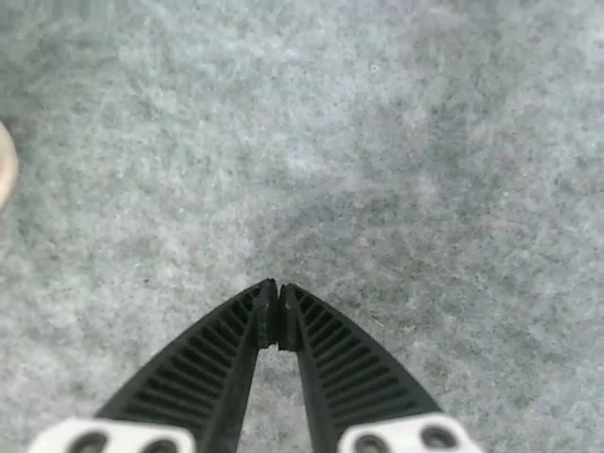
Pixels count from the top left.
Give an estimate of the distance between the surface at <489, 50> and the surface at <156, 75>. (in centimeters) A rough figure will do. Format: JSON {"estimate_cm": 10}
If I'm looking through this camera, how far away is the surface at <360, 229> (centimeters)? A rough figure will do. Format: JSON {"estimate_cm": 14}
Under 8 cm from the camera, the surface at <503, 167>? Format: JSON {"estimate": false}
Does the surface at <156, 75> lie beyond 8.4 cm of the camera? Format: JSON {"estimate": true}
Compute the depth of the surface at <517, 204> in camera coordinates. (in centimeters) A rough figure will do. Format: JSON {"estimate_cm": 14}
